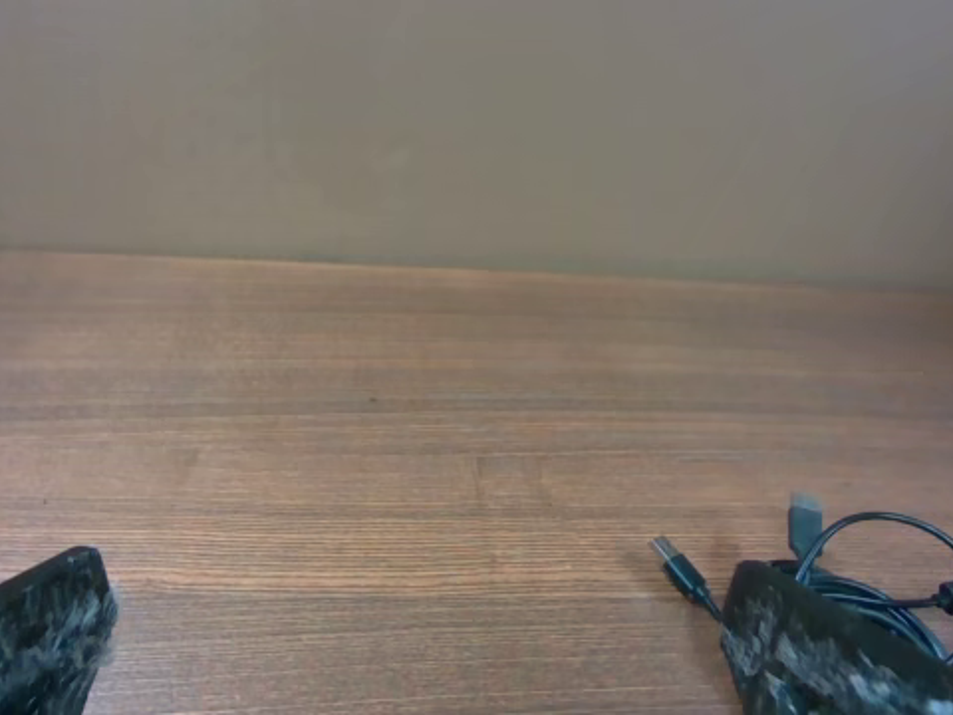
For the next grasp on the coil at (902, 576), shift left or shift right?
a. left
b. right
b. right
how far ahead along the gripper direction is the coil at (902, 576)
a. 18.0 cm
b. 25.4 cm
a. 18.0 cm
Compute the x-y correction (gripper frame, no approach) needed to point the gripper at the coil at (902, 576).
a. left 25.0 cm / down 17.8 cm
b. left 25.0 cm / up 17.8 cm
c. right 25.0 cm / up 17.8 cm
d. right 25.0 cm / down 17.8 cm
d. right 25.0 cm / down 17.8 cm
